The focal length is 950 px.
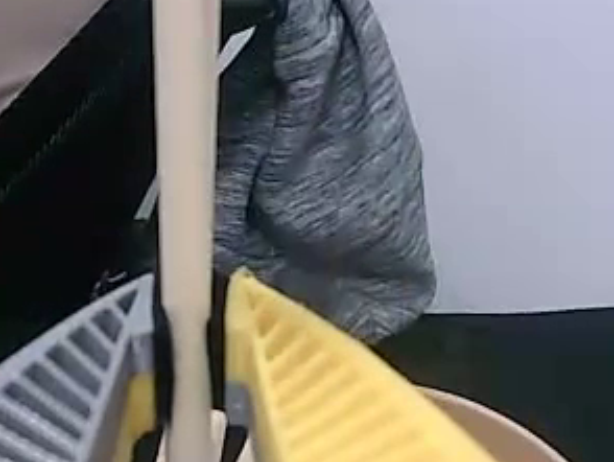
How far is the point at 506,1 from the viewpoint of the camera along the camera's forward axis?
3.067 feet

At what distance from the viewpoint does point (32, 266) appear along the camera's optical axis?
0.52 meters

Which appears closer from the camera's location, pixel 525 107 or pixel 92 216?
pixel 92 216

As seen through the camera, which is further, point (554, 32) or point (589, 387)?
point (554, 32)

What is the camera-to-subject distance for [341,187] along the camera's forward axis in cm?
58.0

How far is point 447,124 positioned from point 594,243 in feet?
0.64

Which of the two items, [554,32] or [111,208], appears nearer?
[111,208]

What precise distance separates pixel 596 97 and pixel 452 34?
0.17 metres

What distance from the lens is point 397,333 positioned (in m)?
0.60

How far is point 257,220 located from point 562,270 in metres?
0.43

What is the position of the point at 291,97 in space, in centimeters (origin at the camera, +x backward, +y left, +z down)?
(-55.6, 0.9, -7.9)

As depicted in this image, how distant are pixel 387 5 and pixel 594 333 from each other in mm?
497

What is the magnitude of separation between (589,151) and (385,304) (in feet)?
1.25

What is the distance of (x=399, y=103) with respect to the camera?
1.919ft

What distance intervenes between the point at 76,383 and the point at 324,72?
460mm

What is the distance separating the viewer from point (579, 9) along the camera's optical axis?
2.891 feet

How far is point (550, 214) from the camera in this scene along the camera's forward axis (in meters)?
0.94

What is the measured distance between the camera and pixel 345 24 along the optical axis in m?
0.55

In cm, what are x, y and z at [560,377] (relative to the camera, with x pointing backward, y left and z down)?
(-61.1, -15.4, 8.8)

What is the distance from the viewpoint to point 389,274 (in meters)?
0.60

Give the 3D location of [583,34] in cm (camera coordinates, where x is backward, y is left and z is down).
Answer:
(-88.4, -25.4, -18.1)
